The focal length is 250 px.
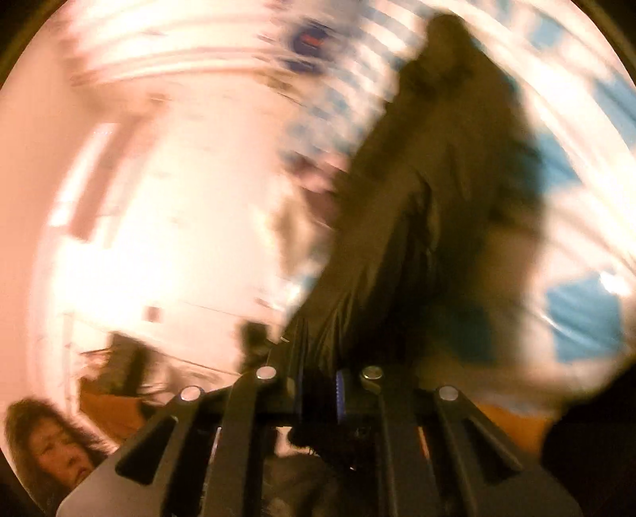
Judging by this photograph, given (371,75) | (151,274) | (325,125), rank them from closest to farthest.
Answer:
1. (371,75)
2. (325,125)
3. (151,274)

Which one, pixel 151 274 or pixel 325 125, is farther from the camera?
pixel 151 274

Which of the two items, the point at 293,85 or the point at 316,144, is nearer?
the point at 316,144

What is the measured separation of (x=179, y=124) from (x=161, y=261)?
3.134 feet

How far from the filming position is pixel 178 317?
1106 millimetres

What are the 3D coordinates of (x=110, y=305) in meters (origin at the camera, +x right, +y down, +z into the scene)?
(-1.192, 0.227, 1.014)

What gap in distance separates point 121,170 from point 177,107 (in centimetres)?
60.1

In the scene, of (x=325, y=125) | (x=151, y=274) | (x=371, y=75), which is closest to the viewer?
(x=371, y=75)

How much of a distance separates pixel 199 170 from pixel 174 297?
0.750 meters

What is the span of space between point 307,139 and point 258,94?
0.688m

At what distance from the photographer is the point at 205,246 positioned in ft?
3.929

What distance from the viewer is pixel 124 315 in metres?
1.033

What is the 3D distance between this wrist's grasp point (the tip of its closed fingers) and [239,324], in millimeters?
1124

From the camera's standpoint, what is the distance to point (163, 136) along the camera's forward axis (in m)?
1.243

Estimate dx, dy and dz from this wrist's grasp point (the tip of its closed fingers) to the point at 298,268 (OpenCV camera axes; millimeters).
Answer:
(-74, -28, 778)

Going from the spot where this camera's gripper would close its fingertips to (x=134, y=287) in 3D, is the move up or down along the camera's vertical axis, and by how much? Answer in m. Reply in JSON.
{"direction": "down", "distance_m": 0.084}

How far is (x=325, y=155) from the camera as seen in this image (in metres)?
0.959

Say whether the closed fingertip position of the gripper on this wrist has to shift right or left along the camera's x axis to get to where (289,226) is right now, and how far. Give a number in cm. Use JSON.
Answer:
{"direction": "left", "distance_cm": 10.2}

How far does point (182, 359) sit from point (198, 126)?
143.5cm

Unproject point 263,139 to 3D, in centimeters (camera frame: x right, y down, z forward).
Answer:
(-34.3, -79.0, 136.4)

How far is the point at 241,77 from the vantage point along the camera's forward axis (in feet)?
3.769

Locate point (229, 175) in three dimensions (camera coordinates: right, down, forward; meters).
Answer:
(-0.519, -0.523, 1.291)

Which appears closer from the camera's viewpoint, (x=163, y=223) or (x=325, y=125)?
(x=325, y=125)

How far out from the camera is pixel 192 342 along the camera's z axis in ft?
3.599

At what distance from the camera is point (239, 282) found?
119.0 cm

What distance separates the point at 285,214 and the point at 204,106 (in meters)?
1.237

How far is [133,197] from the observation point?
1.152 meters
